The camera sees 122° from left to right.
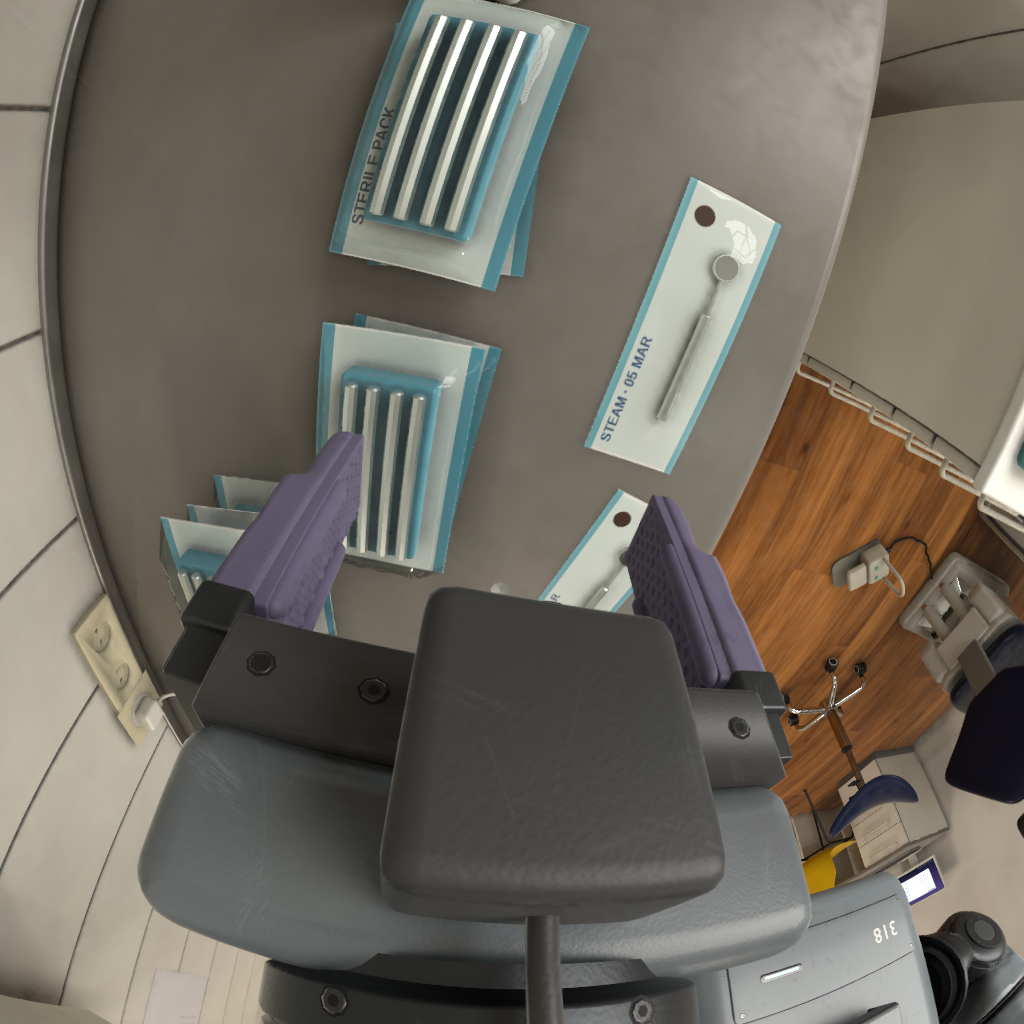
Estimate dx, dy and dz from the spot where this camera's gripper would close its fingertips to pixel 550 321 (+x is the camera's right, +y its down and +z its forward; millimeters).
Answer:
(27, -117, 132)

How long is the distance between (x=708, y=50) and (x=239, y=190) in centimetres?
31.9

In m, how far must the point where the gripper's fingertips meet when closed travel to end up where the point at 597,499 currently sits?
0.213

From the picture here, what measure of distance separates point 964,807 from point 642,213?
377.4 centimetres

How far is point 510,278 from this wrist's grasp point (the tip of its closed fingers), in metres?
0.184

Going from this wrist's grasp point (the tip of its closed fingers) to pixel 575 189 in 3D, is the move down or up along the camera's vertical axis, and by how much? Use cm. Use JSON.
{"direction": "up", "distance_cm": 19.1}

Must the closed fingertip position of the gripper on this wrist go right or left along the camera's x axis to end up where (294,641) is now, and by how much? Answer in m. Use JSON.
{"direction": "left", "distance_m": 0.031}

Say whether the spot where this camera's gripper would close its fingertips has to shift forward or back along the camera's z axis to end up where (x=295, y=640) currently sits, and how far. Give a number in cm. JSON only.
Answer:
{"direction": "back", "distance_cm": 9.0}

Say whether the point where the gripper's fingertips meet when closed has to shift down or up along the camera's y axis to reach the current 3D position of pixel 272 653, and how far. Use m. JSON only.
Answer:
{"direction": "down", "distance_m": 0.026}

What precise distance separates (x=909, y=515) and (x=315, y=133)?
6.212ft

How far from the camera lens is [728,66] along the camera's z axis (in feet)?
0.615

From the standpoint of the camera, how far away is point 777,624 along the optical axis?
5.132 feet

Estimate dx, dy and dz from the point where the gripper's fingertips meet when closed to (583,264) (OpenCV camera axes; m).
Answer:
(0.047, -0.150, 0.111)

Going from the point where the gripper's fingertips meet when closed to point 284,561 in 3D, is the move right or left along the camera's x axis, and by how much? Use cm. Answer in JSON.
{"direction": "left", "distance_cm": 4.5}

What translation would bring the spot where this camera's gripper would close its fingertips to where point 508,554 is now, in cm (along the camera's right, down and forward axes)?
(0.0, 3.9, 23.1)

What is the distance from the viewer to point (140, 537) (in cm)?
39.3

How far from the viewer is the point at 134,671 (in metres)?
0.465

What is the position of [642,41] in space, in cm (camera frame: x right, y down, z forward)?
(8.0, -28.7, 18.5)

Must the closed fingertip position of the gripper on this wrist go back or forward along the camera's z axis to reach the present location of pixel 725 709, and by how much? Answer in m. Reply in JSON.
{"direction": "back", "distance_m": 0.084}

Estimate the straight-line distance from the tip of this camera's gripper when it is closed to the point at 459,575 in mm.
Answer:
254
